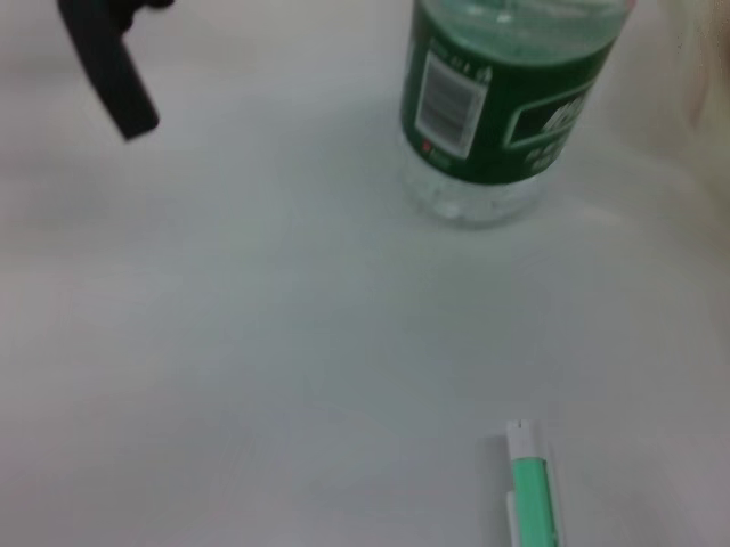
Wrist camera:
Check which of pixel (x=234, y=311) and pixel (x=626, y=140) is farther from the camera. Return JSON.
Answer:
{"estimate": "pixel (x=626, y=140)"}
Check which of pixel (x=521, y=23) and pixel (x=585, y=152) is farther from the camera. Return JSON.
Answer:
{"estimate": "pixel (x=585, y=152)"}
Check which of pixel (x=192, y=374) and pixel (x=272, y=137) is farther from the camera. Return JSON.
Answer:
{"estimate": "pixel (x=272, y=137)"}
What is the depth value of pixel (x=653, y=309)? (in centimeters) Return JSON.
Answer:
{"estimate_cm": 24.4}
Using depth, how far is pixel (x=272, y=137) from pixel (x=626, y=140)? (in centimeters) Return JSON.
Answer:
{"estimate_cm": 14.1}
